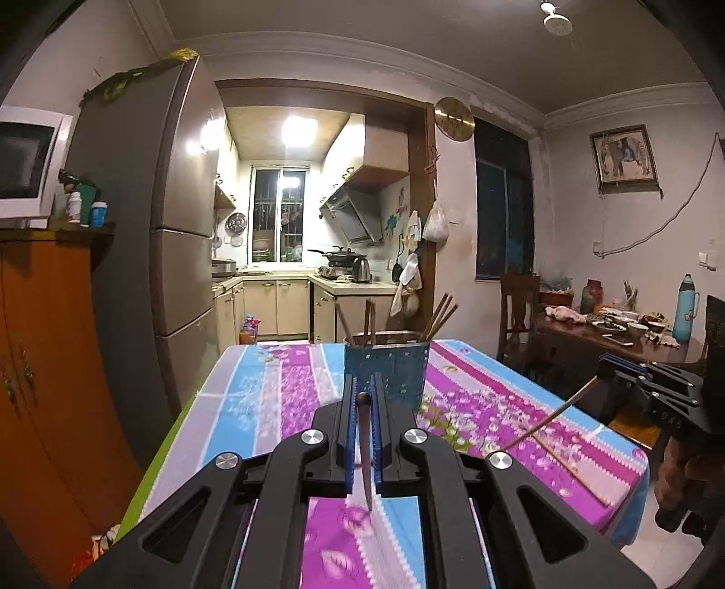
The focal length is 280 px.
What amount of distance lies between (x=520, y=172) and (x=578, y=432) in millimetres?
2433

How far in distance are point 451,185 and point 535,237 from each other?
1.116m

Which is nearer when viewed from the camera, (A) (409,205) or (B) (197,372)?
(B) (197,372)

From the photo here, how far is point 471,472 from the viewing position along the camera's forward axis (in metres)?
0.066

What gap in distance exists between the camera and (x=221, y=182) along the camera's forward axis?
213.6cm

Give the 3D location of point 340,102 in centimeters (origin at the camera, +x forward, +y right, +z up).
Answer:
(149.6, -14.5, 138.2)

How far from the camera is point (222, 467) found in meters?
0.062

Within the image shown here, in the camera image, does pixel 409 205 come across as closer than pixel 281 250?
Yes

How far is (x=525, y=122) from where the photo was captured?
1.821 metres

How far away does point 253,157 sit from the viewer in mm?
3059

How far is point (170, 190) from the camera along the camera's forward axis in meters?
0.701

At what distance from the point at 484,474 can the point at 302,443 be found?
0.054 meters

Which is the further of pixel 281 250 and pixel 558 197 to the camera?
pixel 281 250

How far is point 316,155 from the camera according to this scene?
3146 millimetres

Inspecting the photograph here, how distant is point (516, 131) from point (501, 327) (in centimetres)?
180.6

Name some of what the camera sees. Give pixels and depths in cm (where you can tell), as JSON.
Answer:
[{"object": "chopstick", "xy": [366, 452]}, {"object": "tablecloth", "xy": [281, 385], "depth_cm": 57.5}]

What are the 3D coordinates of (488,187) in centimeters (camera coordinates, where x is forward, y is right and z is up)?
(188.1, 99.3, 95.2)

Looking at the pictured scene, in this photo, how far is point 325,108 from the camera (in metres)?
1.579
